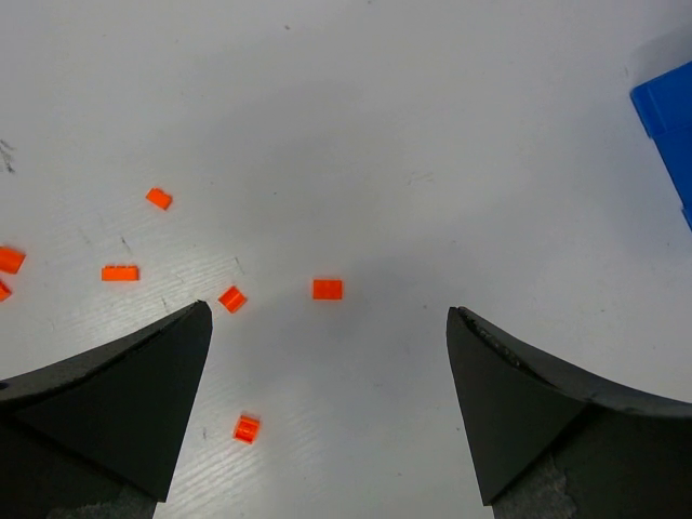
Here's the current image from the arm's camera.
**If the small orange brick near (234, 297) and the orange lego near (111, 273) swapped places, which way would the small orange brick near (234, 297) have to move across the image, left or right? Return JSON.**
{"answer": "left"}

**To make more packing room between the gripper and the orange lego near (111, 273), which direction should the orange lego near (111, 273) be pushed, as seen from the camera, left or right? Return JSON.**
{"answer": "left"}

